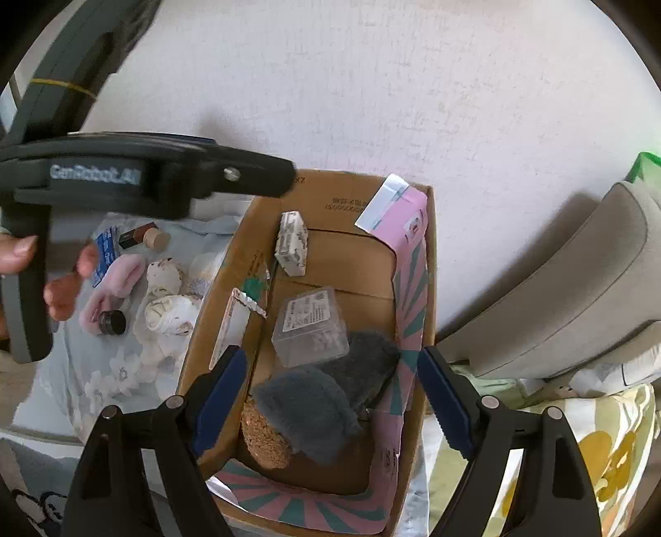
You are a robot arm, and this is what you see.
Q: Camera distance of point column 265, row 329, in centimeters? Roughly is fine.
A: Roughly 26 centimeters
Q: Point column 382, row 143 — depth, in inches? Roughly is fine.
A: Roughly 10 inches
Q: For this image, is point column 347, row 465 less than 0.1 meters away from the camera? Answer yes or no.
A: No
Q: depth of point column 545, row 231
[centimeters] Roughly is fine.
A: Roughly 28 centimeters
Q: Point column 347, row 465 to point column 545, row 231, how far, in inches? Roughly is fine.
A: Roughly 16 inches
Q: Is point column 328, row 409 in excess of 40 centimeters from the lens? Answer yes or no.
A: No
